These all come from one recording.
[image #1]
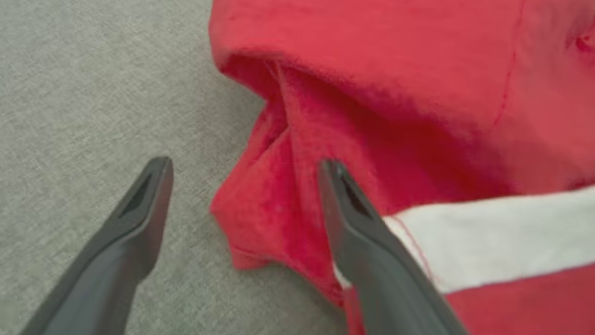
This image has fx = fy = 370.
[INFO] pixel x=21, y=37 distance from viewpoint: 17.8 centimeters
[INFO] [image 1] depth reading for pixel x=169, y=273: 11.6 centimeters
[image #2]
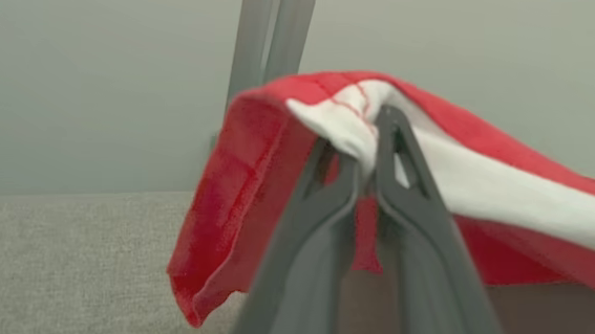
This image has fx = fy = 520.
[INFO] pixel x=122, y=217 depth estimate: 29.5 centimeters
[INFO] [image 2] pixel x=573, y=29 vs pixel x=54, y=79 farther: pixel x=573, y=29
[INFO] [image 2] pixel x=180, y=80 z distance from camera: 55.7 centimeters
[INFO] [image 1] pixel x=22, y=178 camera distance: 12.5 centimeters
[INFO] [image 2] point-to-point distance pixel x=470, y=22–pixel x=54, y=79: 47.0 centimeters
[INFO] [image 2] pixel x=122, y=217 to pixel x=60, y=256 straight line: 4.0 centimeters
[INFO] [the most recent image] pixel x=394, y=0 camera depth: 56.1 centimeters
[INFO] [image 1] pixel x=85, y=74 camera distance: 16.3 centimeters
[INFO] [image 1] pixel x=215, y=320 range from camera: 11.1 centimeters
